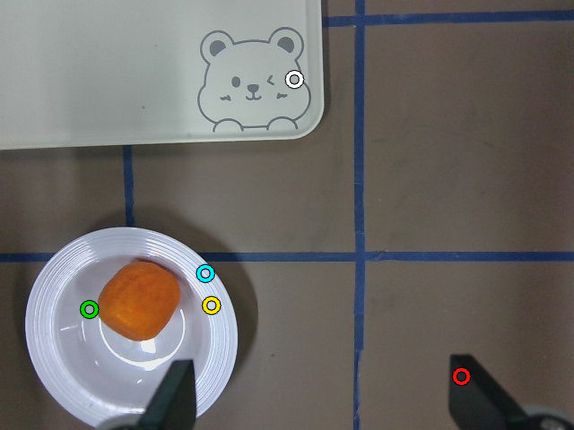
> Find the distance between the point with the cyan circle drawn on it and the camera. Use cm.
Depth: 42 centimetres.
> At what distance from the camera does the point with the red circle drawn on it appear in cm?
It's 14 centimetres away.
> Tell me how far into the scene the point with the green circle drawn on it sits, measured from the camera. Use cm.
Approximately 45 centimetres.
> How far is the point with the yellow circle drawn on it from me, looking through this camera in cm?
I'd say 42 centimetres.
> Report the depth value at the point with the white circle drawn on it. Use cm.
Looks like 42 centimetres.
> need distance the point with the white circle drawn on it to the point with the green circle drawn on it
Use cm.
My estimate is 33 centimetres.
